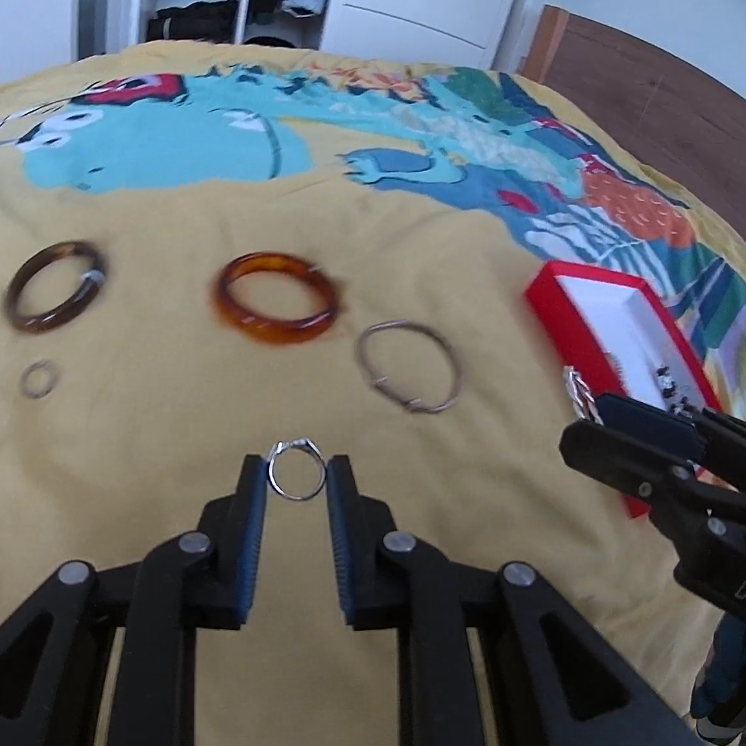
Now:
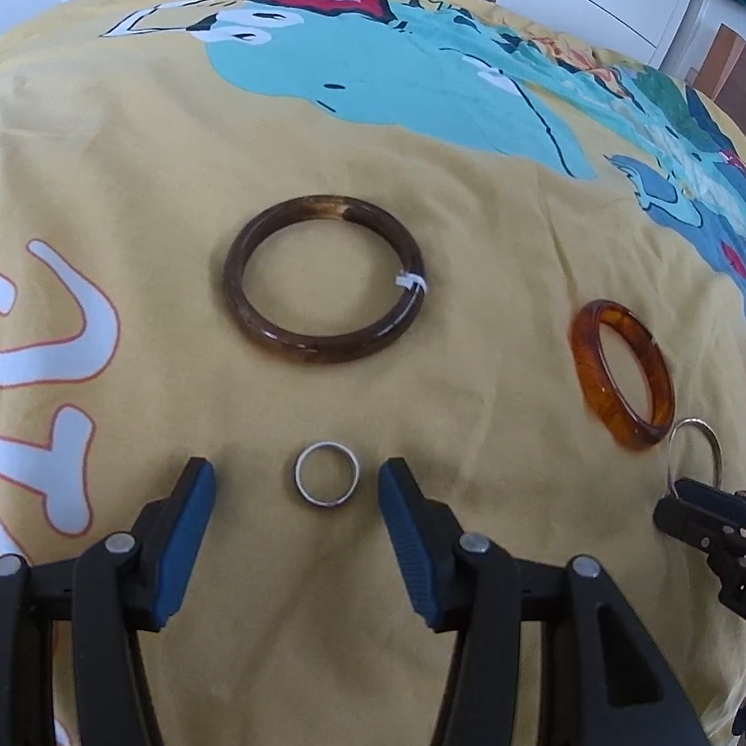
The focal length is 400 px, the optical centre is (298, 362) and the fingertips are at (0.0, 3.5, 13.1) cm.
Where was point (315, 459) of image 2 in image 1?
[33, 373]
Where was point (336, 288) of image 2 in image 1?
[58, 290]
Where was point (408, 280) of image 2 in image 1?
[89, 274]
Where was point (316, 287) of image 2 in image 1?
[49, 292]
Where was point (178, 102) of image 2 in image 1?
out of view
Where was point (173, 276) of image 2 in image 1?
out of view
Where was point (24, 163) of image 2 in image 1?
out of view
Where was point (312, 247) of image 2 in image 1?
[51, 273]
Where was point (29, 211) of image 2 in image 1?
out of view
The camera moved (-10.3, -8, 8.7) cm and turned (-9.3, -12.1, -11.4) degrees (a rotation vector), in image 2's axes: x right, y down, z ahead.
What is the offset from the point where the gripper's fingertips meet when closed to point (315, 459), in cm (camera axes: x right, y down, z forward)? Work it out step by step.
Match in image 1: (33, 373)
Lens distortion: noticeable, but triangulation still works here
With the camera's turn undone = (33, 373) rotated by (9.3, 12.1, 11.4) degrees = (146, 270)
Disparity in y = 270 − 459 = -189 px
Pixels from centre = 270 − 362 = -92 px
Depth = (focal length × move down − pixels from centre × move ahead) / disparity = (400 × (-8) − (-92) × 8.7) / (-189) = (-3200 − (-800.4)) / (-189) = -2399.6 / (-189) = 12.7 cm
Right of the camera = (x − centre x) × depth / focal length = (315 − 298) × 12.7 / 400 = 0.5 cm
Down from the camera = (y − centre y) × depth / focal length = (459 − 362) × 12.7 / 400 = 3.1 cm
Offset = (right, down, depth) − fingertips = (0.5, 3.1, 12.7) − (0.0, 3.5, 13.1) = (0.5, -0.4, -0.4) cm
Between the fingers? yes
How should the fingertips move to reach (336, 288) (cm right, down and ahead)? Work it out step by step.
Match in image 1: (58, 290)
Lens distortion: too large to triangulate
Estimated depth ≈ 14.3 cm
Right of the camera = (x − centre x) × depth / focal length = (336 − 298) × 14.3 / 400 = 1.4 cm
Down from the camera = (y − centre y) × depth / focal length = (288 − 362) × 14.3 / 400 = -2.6 cm
Offset = (right, down, depth) − fingertips = (1.4, -2.6, 14.3) − (0.0, 3.5, 13.1) = (1.4, -6.1, 1.2) cm
Between the fingers? no
